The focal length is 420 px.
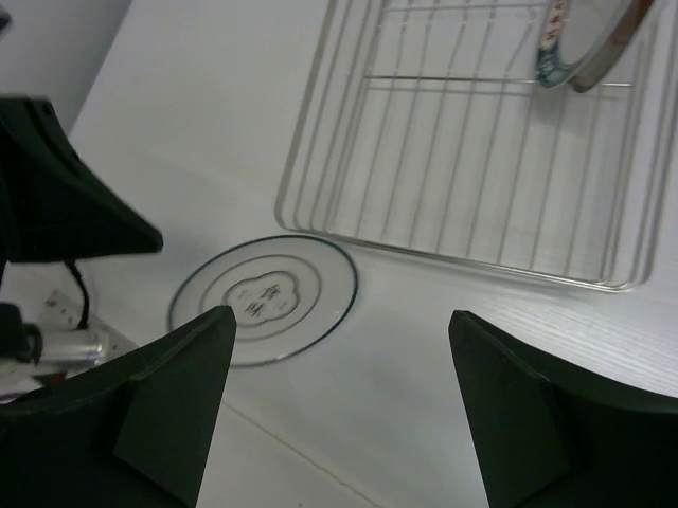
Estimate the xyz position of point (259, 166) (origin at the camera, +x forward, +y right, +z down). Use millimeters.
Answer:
(550, -116, -122)

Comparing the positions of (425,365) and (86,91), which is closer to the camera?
(425,365)

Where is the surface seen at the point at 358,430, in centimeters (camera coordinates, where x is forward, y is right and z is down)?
(44.0, 1.3, 18.1)

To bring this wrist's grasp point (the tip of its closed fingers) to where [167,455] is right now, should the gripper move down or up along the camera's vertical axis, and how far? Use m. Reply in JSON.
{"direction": "down", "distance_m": 0.024}

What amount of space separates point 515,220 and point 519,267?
0.159ft

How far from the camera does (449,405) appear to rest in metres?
0.414

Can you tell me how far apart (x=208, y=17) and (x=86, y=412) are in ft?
2.349

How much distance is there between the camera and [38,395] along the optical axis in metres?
0.074

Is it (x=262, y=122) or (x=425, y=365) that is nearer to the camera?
(x=425, y=365)

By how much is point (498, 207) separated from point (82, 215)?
1.210 ft

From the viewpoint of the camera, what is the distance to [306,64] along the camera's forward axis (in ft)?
1.817

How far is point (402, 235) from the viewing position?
0.463 m

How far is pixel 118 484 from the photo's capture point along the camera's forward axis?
75mm

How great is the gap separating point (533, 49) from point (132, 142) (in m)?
0.570

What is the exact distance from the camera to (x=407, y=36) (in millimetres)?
508

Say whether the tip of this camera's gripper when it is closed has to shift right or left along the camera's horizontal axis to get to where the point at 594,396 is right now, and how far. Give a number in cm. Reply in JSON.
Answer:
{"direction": "right", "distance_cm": 4.6}

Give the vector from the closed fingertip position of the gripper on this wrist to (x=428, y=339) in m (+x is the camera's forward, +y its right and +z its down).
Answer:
(0.284, 0.088, 0.062)

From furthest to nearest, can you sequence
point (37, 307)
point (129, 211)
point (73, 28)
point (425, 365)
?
point (73, 28) > point (37, 307) > point (425, 365) > point (129, 211)

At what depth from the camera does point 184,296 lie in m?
0.550

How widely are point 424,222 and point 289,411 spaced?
0.852 feet

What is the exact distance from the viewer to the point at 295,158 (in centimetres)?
53.3

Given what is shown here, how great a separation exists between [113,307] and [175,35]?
43.3cm

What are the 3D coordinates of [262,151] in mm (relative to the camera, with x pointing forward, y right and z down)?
(552, -112, -142)

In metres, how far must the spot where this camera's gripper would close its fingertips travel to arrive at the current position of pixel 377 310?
0.312

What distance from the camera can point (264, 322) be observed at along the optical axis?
0.502m

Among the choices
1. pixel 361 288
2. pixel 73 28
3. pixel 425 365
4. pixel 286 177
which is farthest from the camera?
pixel 73 28
